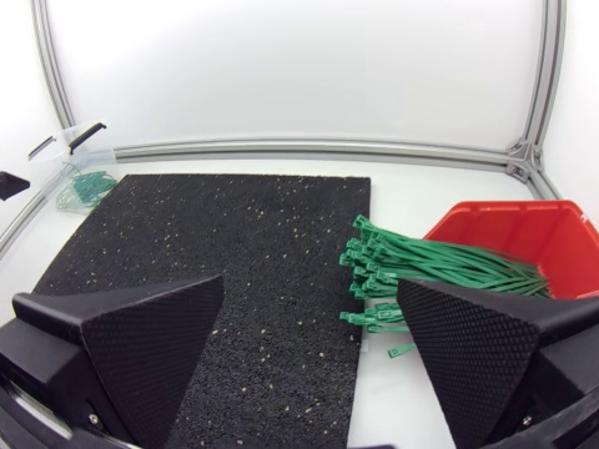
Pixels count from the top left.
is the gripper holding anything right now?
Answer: No, nothing between the fingers.
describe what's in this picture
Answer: Two black gripper fingers are open over a speckled black mat in a white enclosure, with a red bin of green cable ties on the right and a clear plastic item with thin green strands at the back left.
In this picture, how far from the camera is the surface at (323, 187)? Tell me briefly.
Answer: About 49.5cm.
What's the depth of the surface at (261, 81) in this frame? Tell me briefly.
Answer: 54.4cm from the camera.
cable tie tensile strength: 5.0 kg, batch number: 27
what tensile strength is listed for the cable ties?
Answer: The listed tensile strength is 5.0 kg.
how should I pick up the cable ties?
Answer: Grip a few at a time near the heads and pull gently so the rest don't tangle or spill.
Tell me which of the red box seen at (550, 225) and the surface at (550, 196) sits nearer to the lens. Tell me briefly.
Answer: That's the red box seen at (550, 225).
